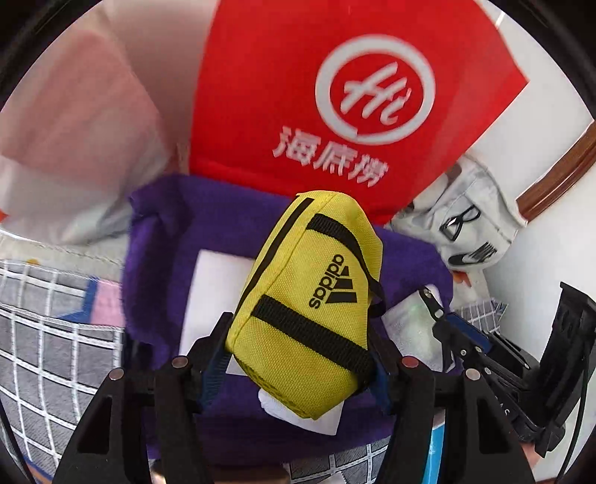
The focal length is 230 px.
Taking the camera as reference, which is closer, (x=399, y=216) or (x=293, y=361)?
(x=293, y=361)

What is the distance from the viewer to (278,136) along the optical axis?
5.84 inches

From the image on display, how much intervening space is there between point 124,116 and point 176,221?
94mm

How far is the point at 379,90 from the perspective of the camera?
11.1cm

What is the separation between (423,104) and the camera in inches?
4.51

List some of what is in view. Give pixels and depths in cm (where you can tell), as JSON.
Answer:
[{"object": "grey checked bedcover", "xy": [45, 328]}, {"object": "red bag", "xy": [268, 86], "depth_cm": 11.2}, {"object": "purple towel", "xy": [164, 238], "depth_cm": 15.3}, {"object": "yellow pouch", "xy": [313, 309], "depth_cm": 8.4}, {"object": "white plastic bag", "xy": [67, 142]}, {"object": "clear packet", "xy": [410, 328]}]

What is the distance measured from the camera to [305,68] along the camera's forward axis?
101mm

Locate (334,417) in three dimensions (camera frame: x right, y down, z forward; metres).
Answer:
(0.028, 0.109, 0.129)

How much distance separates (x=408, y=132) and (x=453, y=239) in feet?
0.638

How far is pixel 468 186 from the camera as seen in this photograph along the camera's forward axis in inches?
8.36

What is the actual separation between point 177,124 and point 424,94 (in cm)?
19.4

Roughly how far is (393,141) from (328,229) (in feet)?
0.371

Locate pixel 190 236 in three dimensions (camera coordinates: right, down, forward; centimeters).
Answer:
(-8.8, -1.9, 17.9)

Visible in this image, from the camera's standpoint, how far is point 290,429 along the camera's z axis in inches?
5.33

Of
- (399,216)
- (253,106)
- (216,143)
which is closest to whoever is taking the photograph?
(253,106)

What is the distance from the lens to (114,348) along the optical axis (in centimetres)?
12.1

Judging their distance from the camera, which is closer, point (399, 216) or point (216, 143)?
point (216, 143)

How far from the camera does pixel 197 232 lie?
183 mm
